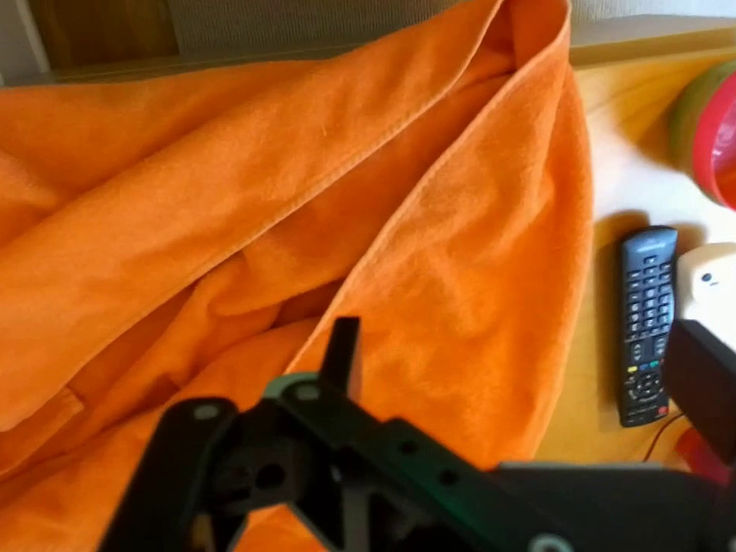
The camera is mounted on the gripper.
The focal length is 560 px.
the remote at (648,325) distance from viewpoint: 0.480 metres
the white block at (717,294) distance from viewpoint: 0.460 metres
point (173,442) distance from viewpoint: 0.100 metres
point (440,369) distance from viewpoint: 0.440 metres
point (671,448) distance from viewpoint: 0.585 metres
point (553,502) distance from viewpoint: 0.085 metres
